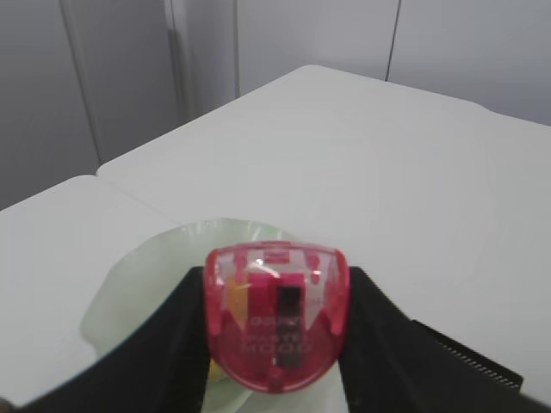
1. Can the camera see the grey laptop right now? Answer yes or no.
no
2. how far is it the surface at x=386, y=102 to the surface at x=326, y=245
roughly 46.2 cm
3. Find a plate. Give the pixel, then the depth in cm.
x=156, y=285, 44.0 cm
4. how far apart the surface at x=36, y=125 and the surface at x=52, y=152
roughly 8.7 cm
